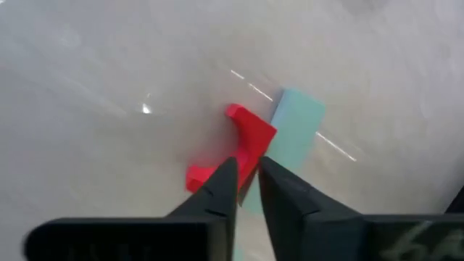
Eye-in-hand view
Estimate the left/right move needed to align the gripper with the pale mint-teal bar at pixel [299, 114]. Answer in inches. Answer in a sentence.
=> Relative to the jaws, the side-to-side position of the pale mint-teal bar at pixel [299, 114] is 1.5 in right.
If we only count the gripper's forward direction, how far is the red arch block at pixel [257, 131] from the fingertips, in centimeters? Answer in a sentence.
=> The fingertips would come level with the red arch block at pixel [257, 131] after a forward move of 4.5 cm.
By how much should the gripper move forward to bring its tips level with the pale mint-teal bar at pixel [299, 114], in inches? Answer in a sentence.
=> For the fingertips to be even with the pale mint-teal bar at pixel [299, 114], the arm must advance 2.8 in.
